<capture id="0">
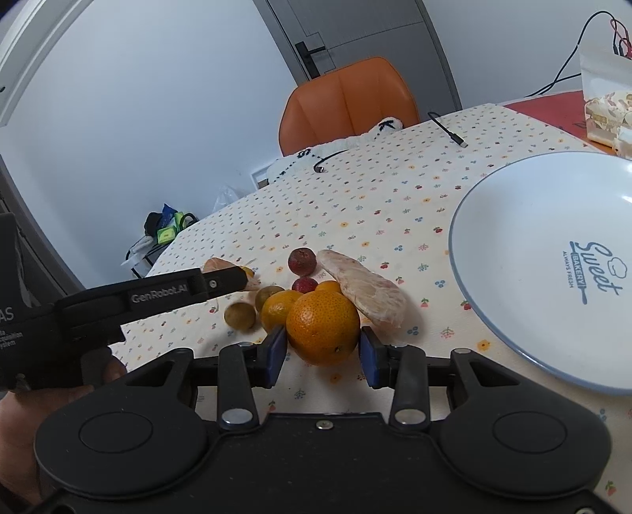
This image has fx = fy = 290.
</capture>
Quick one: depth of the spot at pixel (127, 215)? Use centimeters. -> 182.8 cm
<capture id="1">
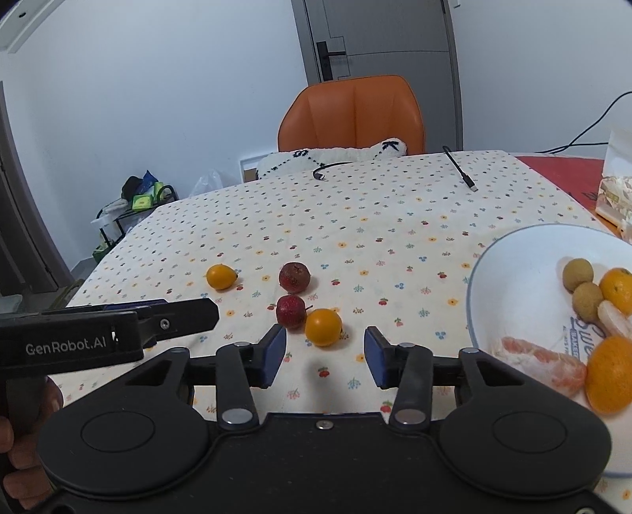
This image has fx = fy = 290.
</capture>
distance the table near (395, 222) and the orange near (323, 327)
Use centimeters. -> 17.1 cm
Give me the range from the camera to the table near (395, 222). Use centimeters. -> 31.0 cm
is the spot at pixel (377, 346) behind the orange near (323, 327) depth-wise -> no
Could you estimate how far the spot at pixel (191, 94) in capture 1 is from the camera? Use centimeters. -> 140.9 cm
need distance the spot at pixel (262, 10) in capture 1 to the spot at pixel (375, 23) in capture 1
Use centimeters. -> 62.2 cm
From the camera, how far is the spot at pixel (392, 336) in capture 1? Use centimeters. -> 18.9 cm
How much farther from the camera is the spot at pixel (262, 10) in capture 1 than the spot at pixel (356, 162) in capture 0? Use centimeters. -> 70.4 cm
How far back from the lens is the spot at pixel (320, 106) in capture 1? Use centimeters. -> 86.2 cm
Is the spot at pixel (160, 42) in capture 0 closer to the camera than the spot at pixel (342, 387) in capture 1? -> no
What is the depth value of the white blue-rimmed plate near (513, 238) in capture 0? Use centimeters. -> 17.4 cm
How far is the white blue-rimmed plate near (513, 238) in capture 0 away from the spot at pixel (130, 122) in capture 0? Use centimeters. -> 208.3 cm
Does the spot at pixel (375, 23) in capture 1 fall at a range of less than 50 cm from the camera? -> no
